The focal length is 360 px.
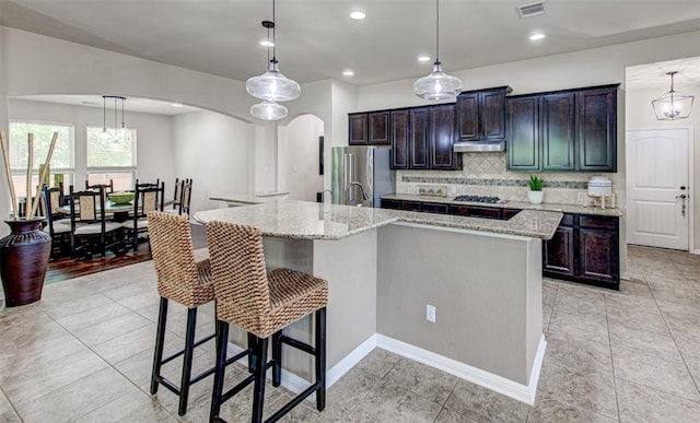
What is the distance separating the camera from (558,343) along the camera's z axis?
2.85 metres

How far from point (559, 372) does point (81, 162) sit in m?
9.78

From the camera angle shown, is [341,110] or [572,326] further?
[341,110]

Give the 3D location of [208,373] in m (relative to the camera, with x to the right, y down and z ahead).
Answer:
(-0.84, 0.96, 2.12)

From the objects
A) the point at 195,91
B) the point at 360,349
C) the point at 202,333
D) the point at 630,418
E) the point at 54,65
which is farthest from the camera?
the point at 195,91

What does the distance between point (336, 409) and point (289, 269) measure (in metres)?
0.87

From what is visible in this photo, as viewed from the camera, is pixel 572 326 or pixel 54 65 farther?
pixel 54 65

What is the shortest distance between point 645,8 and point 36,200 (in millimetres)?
6221

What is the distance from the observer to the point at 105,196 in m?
6.18

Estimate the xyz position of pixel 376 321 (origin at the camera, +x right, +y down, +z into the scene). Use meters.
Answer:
(0.21, 0.86, 2.79)

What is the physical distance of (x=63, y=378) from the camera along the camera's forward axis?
2408 mm

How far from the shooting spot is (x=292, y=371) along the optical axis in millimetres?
2332

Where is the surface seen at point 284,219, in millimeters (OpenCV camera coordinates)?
(-421, 49, 2320)

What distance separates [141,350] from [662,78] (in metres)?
7.46

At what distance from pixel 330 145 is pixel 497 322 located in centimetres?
440

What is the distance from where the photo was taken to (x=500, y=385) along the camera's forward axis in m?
2.23

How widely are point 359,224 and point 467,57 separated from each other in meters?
3.69

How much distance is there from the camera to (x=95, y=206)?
568 centimetres

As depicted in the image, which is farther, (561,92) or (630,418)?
(561,92)

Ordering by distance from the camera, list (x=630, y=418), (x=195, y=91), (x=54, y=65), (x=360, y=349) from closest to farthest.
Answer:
(x=630, y=418)
(x=360, y=349)
(x=54, y=65)
(x=195, y=91)

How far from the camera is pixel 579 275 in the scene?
421cm

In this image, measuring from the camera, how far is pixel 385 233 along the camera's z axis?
2.68m

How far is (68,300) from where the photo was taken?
12.6 feet
